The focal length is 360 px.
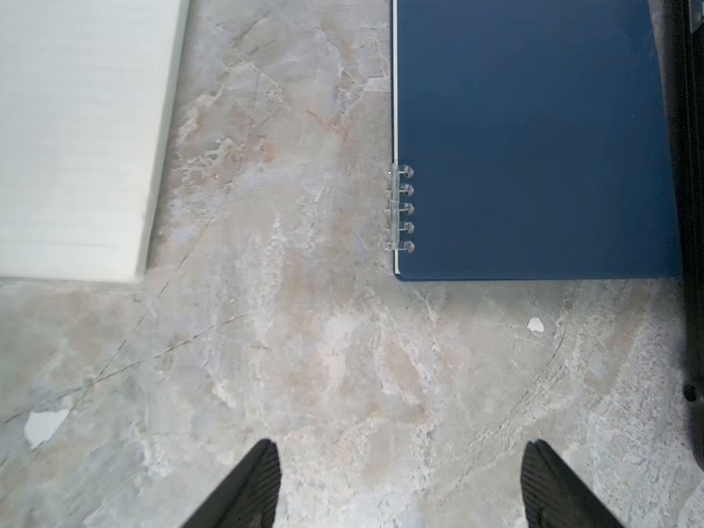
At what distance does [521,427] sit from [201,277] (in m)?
0.183

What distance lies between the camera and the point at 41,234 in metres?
0.206

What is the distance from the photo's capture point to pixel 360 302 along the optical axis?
196mm

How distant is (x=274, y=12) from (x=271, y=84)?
44mm

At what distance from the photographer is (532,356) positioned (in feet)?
0.614

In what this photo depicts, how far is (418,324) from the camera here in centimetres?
19.3

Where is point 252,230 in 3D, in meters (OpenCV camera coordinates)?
(-0.052, -0.017, 0.204)

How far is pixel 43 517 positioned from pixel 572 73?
1.150ft

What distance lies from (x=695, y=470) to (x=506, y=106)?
0.209 m

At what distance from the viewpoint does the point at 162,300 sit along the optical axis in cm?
20.2

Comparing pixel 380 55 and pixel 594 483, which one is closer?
pixel 594 483

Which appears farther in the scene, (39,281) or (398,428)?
(39,281)

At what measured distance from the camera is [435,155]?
0.662 feet

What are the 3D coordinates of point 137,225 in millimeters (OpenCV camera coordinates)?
(-111, -19, 206)

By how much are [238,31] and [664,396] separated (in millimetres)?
306

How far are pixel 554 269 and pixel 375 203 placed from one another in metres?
0.103

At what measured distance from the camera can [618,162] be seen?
192mm

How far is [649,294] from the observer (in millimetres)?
186

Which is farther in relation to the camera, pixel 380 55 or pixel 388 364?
pixel 380 55

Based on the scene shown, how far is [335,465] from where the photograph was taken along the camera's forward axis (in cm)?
18.6

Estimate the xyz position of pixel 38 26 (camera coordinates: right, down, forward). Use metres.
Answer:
(-0.177, -0.126, 0.227)
